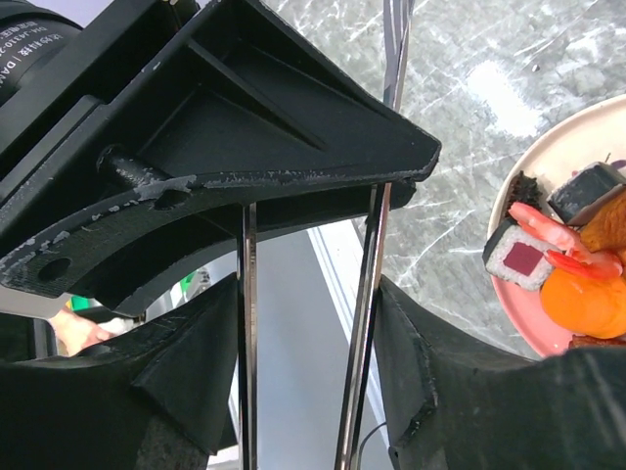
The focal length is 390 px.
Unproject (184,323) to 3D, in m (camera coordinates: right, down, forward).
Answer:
(-0.033, 0.022, 0.093)

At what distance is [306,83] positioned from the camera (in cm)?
11.9

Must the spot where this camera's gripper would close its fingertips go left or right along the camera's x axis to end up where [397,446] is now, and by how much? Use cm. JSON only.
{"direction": "right", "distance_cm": 2.5}

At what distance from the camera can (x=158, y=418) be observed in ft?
0.239

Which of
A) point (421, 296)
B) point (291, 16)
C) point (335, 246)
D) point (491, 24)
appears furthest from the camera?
point (291, 16)

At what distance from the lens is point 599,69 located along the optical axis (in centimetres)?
27.4

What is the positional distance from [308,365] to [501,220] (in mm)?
396

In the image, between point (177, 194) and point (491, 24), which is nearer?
point (177, 194)

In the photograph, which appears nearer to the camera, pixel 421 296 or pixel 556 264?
pixel 556 264

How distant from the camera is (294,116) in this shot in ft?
0.376

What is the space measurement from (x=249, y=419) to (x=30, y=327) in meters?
0.087

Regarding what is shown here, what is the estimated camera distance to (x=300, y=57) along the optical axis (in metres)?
0.116

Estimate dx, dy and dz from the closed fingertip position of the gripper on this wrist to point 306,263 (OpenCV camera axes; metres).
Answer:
(-0.015, 0.028, 0.433)

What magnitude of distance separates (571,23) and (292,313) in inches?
19.58

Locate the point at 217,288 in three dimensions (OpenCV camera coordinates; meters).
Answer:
(-0.033, 0.018, 0.125)

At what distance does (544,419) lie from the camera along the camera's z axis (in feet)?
0.125

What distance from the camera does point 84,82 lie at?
10.1 cm

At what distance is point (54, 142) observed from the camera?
0.092 meters

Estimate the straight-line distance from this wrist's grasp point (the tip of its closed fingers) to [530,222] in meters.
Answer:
0.195

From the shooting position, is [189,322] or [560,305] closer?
[189,322]

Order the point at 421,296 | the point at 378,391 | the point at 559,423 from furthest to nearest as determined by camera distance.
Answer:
the point at 378,391 → the point at 421,296 → the point at 559,423

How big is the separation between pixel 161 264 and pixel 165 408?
0.073m

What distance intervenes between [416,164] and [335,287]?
427 mm

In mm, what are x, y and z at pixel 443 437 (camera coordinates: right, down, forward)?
(21, 34, 63)

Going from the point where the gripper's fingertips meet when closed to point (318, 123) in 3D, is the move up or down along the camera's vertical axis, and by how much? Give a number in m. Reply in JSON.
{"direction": "up", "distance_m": 0.051}

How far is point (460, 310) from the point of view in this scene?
14.80 inches

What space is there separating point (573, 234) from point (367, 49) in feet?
1.065
